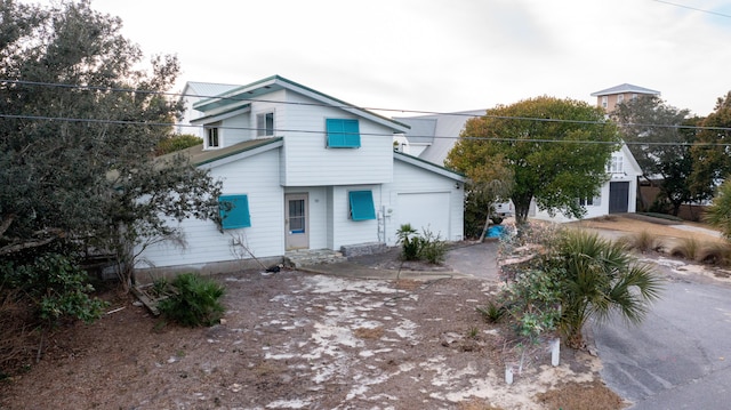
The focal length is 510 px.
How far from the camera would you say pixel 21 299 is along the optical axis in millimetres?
8945

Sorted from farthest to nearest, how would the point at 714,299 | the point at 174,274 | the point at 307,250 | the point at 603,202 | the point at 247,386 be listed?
the point at 603,202
the point at 307,250
the point at 174,274
the point at 714,299
the point at 247,386

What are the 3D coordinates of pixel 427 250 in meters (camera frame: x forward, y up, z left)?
(16.47, -1.47, -2.01)

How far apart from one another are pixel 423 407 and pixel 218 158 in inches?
411

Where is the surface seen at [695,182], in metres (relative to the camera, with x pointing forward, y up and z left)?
(33.34, 1.49, -21.50)

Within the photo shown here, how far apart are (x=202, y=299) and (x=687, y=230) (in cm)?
2991

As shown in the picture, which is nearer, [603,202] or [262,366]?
[262,366]

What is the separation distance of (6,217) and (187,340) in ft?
11.7

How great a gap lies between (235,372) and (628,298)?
6.52 metres

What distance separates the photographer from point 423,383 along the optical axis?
298 inches

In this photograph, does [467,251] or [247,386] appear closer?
[247,386]

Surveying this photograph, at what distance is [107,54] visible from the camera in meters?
9.36

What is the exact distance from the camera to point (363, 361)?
8.44 metres

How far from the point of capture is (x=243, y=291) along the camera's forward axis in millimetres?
13148

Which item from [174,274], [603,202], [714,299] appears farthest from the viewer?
[603,202]

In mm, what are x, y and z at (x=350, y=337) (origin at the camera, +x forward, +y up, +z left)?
(9586, -2485, 289)

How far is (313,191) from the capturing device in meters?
17.5

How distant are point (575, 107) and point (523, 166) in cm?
319

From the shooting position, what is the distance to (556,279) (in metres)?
8.50

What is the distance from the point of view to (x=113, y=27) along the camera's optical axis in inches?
369

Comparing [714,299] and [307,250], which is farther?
[307,250]

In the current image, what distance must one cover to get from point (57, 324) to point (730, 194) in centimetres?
1928

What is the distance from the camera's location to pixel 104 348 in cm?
910
